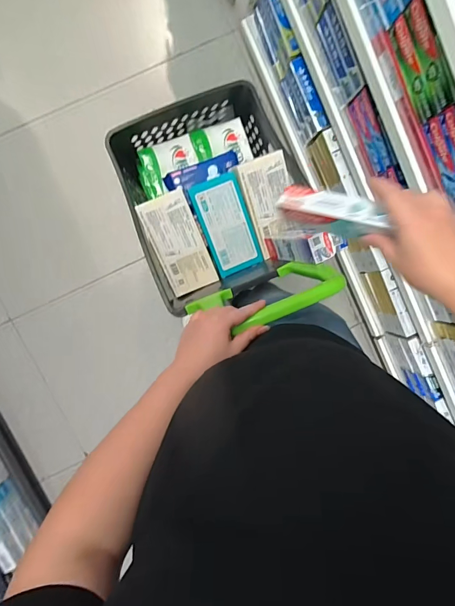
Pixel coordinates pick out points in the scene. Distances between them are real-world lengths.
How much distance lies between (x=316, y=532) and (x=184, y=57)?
1.41 m

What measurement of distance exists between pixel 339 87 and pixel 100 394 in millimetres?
1283

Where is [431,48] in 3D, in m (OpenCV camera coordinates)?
(0.377, -0.471, 0.658)

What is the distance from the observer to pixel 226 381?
388 mm

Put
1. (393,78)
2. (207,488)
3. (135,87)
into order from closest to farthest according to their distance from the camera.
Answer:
(207,488) → (393,78) → (135,87)

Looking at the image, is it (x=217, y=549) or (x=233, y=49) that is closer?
(x=217, y=549)

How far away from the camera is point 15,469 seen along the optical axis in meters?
1.20

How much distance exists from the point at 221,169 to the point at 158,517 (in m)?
0.74

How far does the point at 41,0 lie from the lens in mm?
1298

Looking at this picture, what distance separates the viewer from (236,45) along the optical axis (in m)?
1.23

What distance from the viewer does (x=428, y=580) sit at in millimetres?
250

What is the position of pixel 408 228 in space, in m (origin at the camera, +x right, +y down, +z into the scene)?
(0.202, -0.083, 0.398)

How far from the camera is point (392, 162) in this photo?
87.2 cm

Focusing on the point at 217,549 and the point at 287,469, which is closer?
the point at 217,549

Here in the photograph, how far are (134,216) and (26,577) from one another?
0.65 metres

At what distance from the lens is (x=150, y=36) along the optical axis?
1244 millimetres

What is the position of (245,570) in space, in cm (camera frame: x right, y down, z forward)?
(1.4, 20.7, 27.5)

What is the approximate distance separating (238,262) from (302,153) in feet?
1.87

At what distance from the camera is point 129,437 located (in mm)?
405

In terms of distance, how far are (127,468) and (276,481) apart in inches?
6.41

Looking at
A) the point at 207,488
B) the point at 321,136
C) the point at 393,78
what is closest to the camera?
the point at 207,488

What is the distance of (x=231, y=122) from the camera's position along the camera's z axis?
35.06 inches

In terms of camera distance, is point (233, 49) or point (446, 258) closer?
point (446, 258)
